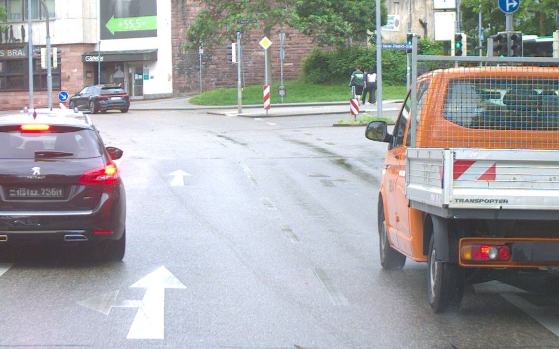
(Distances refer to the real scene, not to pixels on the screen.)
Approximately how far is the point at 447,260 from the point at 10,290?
12.1 ft

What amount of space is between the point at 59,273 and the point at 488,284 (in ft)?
15.7

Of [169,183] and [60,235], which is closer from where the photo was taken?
[60,235]

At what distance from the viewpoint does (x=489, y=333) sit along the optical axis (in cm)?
1097

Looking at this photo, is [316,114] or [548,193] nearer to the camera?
[548,193]

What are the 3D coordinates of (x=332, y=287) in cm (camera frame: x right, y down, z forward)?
(47, 98, 1408)

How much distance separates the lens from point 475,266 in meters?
11.4

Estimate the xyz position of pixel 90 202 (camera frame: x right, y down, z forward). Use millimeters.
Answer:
(-1711, 250, 14529)

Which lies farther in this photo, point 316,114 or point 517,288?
point 316,114

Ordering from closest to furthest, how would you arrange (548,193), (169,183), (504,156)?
(548,193), (504,156), (169,183)

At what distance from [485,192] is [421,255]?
3.35 metres

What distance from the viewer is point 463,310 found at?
1146 cm

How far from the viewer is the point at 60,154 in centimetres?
1462

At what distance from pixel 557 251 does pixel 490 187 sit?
76cm

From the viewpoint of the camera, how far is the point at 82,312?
12.2 meters

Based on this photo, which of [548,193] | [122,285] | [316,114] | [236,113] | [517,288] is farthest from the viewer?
[236,113]

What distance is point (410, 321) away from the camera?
12017 millimetres

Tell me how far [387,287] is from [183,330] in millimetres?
3372

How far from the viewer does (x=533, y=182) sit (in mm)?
10699

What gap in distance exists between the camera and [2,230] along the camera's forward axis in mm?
14317

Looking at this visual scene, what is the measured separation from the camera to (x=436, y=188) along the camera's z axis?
12.7 metres

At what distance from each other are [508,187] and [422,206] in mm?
2815

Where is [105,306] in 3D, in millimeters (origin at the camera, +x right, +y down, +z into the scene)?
(-1348, 1017, 12438)
